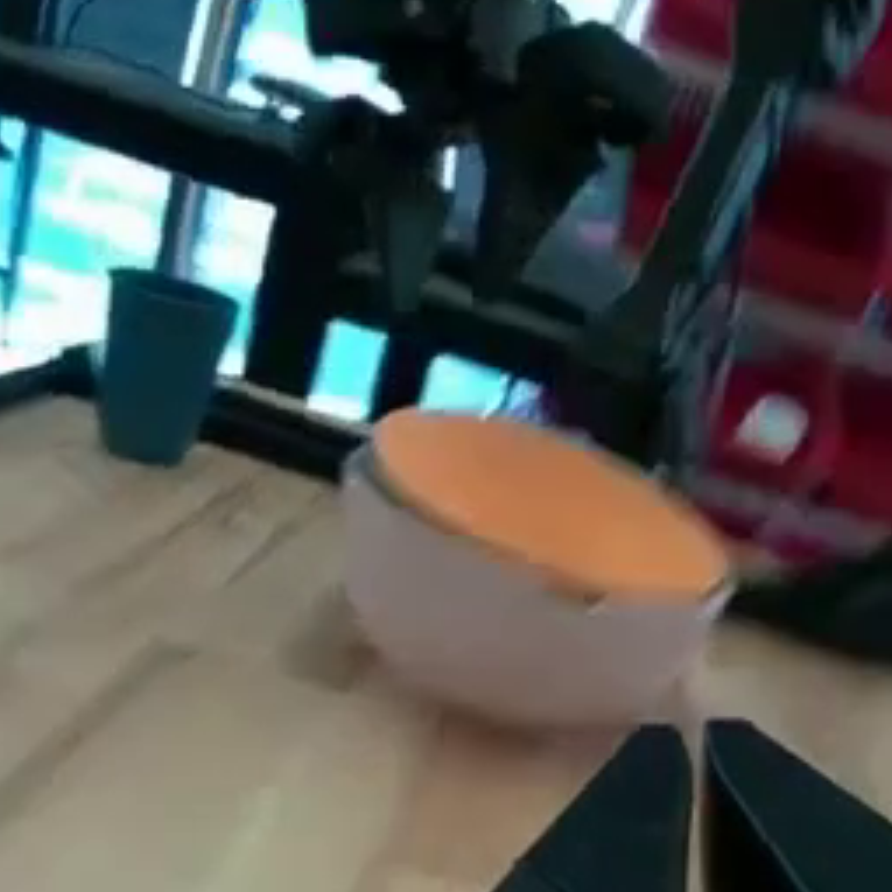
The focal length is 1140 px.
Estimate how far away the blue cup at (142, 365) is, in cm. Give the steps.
True span ≈ 7.0 cm
Opposite edges: (95, 357), (215, 378)
Apparent span = √((215 − 95)² + (378 − 357)²) = 122 px
Distance from the camera = focal length × true span ÷ apparent span = 1140 × 7.0 ÷ 122 = 65.4 cm
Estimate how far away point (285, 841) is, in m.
0.40
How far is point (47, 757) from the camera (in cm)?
39.4
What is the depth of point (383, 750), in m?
0.48
